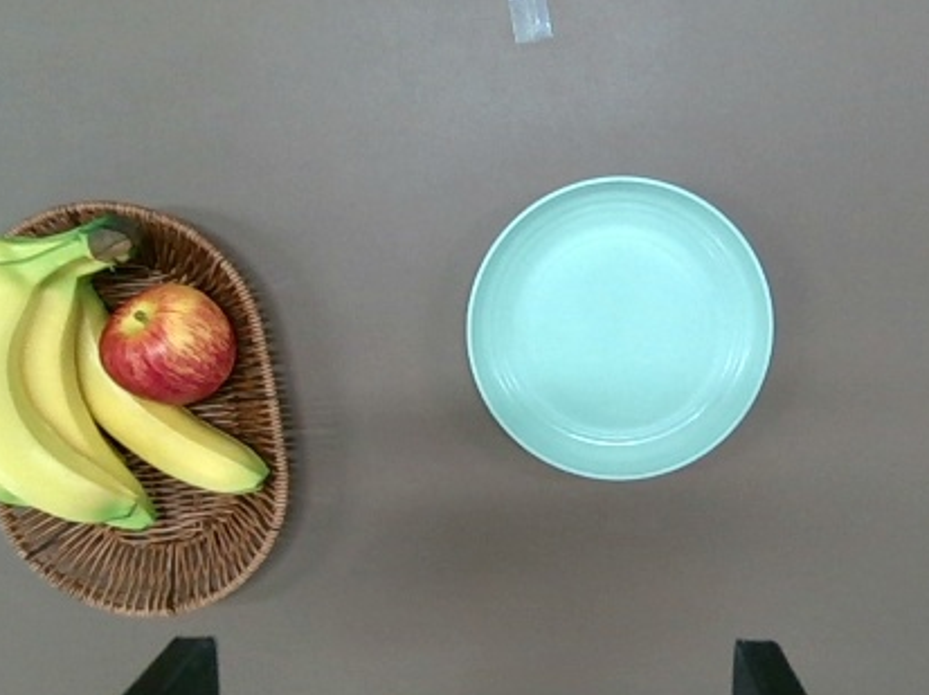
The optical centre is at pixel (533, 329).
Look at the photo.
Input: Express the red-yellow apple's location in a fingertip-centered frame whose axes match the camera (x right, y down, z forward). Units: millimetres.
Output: -209, -54, 361
